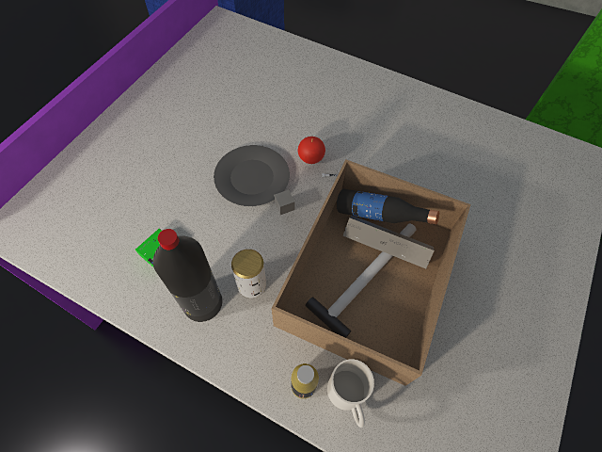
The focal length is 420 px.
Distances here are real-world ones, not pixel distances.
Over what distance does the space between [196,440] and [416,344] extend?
98.8 cm

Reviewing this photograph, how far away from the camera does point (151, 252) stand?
3.145 feet

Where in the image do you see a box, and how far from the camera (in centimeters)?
[388,241], 96.7 centimeters

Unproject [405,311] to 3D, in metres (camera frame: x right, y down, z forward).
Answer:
(0.233, 0.189, 0.932)

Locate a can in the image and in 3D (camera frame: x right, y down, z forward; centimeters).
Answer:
(249,273), at (-10.3, 9.5, 83.9)

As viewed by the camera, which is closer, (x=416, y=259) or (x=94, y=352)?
(x=416, y=259)

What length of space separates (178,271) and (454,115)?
3.077 feet

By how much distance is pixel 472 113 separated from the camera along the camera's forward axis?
123.9 centimetres

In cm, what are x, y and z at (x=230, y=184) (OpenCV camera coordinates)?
(-18.2, -10.9, 108.6)

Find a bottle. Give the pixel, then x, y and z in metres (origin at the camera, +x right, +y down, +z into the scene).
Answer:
(382, 207), at (0.183, -0.041, 0.942)

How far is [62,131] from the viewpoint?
43.59 inches

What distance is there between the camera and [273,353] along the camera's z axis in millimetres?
882

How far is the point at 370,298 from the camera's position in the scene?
945 millimetres

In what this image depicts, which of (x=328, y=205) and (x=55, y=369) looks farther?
(x=55, y=369)

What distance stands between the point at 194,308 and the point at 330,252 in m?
0.343

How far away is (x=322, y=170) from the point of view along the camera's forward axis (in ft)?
3.678

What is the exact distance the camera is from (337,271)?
3.198ft

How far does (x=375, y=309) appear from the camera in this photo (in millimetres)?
932

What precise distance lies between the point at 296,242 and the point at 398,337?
0.318 metres

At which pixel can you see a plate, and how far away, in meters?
(251, 175), 1.103 meters
